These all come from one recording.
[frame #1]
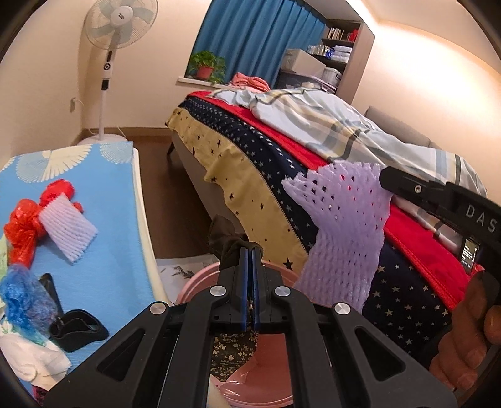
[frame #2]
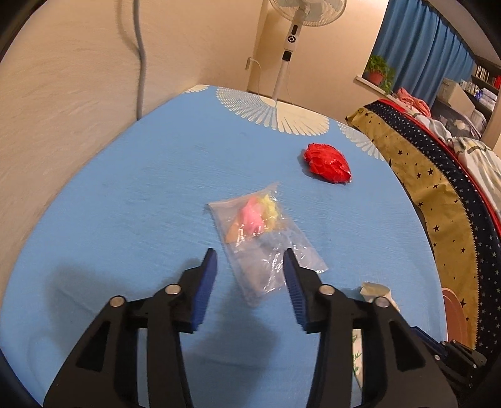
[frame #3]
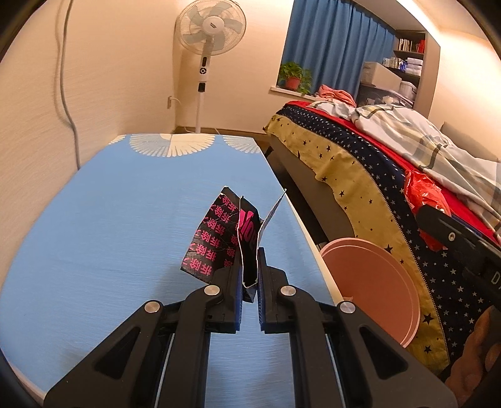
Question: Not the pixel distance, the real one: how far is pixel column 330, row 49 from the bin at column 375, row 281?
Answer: 247.8 cm

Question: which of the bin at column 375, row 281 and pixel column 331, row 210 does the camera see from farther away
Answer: pixel column 331, row 210

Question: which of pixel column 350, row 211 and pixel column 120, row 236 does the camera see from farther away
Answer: pixel column 350, row 211

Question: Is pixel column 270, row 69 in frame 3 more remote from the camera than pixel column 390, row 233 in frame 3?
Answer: yes

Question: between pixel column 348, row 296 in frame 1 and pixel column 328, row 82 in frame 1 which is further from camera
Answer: pixel column 328, row 82 in frame 1

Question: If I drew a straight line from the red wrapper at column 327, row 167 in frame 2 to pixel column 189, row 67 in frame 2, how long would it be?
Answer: 34.9 cm

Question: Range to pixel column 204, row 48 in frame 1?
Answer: 149.8 cm

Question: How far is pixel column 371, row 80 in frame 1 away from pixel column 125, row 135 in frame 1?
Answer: 300.0 cm

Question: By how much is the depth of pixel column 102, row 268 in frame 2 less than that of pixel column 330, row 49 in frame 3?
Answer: 149.3 cm

